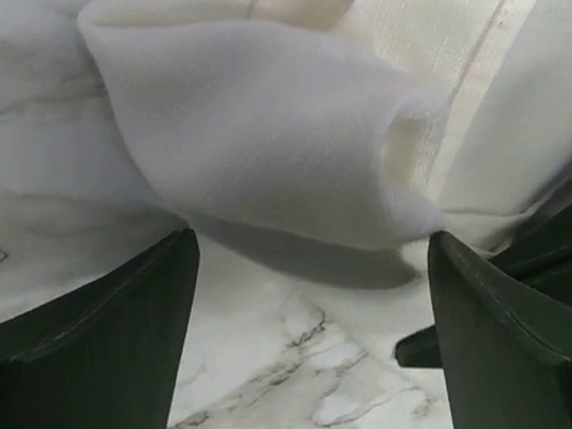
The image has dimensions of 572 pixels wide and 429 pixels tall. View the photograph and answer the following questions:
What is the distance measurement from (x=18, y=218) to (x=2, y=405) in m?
0.075

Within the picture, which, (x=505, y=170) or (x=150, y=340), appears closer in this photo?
(x=150, y=340)

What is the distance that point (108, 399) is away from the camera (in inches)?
3.84

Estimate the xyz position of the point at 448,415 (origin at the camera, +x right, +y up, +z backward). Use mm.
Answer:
(79, -97, -273)

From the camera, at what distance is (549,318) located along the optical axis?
86 mm

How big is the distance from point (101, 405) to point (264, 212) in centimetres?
5.1

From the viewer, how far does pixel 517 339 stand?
7.8 cm

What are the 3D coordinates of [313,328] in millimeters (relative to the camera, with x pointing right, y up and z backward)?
(10, -39, -197)

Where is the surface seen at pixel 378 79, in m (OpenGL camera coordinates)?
(0.020, 0.029, -0.119)

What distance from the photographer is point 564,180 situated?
0.201 metres

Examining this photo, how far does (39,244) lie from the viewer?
0.462ft

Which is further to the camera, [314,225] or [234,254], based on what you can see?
[234,254]

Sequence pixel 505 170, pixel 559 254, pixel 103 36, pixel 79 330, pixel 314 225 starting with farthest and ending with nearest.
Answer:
1. pixel 505 170
2. pixel 559 254
3. pixel 314 225
4. pixel 103 36
5. pixel 79 330

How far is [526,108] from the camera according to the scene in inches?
6.86

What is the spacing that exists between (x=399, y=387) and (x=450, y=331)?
128 millimetres

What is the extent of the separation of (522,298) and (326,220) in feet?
0.167

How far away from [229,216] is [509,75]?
0.096m

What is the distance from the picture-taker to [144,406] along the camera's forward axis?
115 millimetres

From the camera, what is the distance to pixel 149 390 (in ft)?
0.384

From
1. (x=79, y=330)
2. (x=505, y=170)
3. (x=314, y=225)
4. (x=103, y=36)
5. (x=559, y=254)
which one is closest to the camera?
(x=79, y=330)

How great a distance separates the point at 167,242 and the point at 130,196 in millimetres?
16

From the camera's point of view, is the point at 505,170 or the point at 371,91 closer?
the point at 371,91

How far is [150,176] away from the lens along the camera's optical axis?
0.128m
